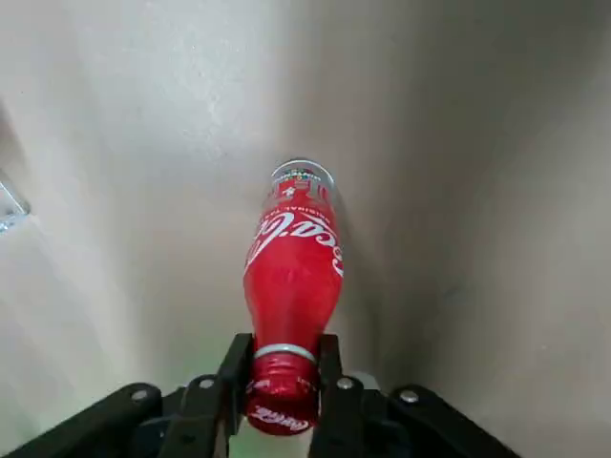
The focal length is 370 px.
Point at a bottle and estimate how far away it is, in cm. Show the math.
Pixel: (293, 272)
Endpoints: (244, 288), (336, 305)
Size in pixels = sqrt((336 - 244)^2 + (305 - 288)^2) = 94 px
True size ≈ 4.5 cm
Distance from the camera = focal length * true size / size in pixels = 370 * 4.5 / 94 = 17.7 cm
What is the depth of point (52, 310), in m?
0.38
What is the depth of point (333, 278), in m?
0.18
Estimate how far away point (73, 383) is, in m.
0.44
